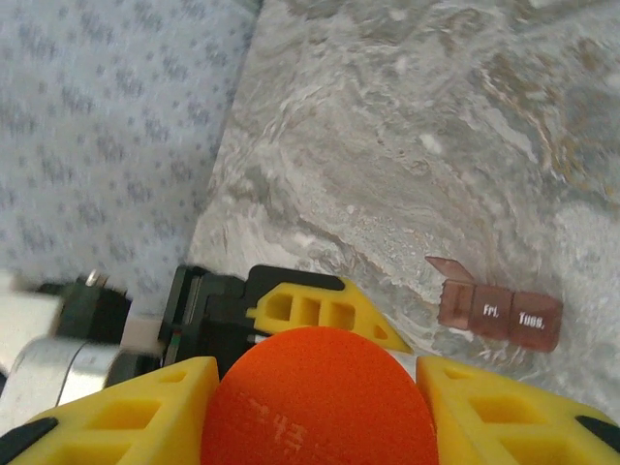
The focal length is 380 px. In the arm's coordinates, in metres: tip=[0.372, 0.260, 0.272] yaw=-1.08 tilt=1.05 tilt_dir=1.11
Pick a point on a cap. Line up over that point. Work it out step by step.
Cap: at (310, 426)
Spot straight below the gripper: (315, 376)
Offset right in the image ≈ 0.012 m
Offset up in the image ≈ -0.009 m
Image right, in the arm's axes = (cos(yaw), sin(yaw)) = (cos(-1.08), sin(-1.08)) = (0.471, -0.882)
Image up, in the arm's axes = (-sin(yaw), cos(yaw)) = (0.882, 0.471)
Move = offset right × image right + offset up × image up = 0.012 × (0.471, -0.882) + (-0.009) × (0.882, 0.471) = (-0.002, -0.015) m
Goal = tip + move = (0.372, 0.260) + (-0.002, -0.015) = (0.370, 0.245) m
Length of the move = √((-0.002)² + (-0.015)²) = 0.015 m
Lined up already (within 0.02 m)? 0.015 < 0.02, so yes
